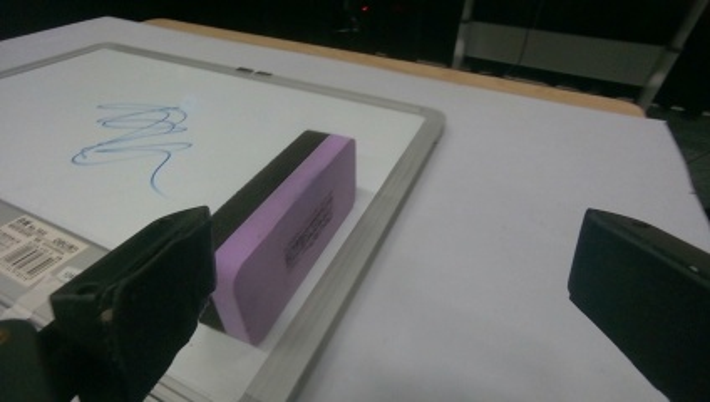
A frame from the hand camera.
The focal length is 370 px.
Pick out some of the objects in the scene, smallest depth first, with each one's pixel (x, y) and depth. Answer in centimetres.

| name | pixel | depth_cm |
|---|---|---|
| purple whiteboard eraser | [272, 231] | 14.8 |
| whiteboard | [101, 143] | 28.4 |

